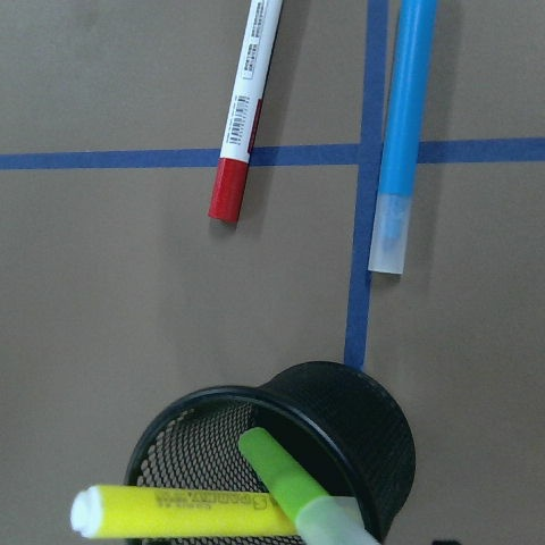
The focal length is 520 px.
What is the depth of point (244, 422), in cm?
25.0
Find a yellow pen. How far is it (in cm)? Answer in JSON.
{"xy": [187, 514], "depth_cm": 16.1}
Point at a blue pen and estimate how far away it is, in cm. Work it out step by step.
Pixel: (408, 102)
Edge pixels: (385, 134), (419, 138)
Span in pixels = sqrt((419 - 385)^2 + (138 - 134)^2) = 34 px
Real span ≈ 1.5 cm
Depth = focal length * real span / span in pixels = 520 * 1.5 / 34 = 22.9 cm
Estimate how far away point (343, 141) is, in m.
0.254
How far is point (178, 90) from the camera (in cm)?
29.4
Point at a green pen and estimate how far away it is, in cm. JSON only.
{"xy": [282, 470], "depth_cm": 18.8}
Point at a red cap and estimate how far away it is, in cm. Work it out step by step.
Pixel: (229, 190)
Edge pixels: (222, 219), (234, 159)
Span in pixels = sqrt((234 - 222)^2 + (219 - 159)^2) = 61 px
Real span ≈ 3.1 cm
Depth = focal length * real span / span in pixels = 520 * 3.1 / 61 = 26.4 cm
